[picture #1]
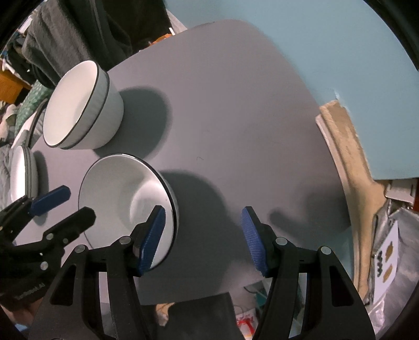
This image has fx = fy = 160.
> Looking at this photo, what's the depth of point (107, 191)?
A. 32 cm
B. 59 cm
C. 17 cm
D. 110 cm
C
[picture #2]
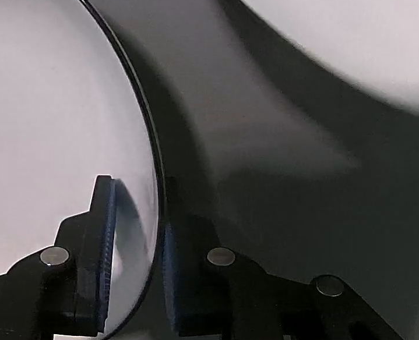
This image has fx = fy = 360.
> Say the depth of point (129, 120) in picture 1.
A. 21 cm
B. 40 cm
A
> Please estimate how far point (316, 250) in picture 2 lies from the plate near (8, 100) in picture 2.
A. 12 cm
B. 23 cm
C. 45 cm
A
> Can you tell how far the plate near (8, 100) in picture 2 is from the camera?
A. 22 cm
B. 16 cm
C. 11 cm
C
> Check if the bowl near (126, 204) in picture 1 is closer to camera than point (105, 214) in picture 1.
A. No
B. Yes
A
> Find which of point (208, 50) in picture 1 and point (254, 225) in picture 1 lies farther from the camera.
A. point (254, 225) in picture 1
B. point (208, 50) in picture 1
B
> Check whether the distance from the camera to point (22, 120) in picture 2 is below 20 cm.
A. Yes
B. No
A
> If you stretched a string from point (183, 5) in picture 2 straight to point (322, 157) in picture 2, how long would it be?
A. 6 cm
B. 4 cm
A
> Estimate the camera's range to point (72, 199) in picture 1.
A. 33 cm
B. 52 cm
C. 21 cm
C
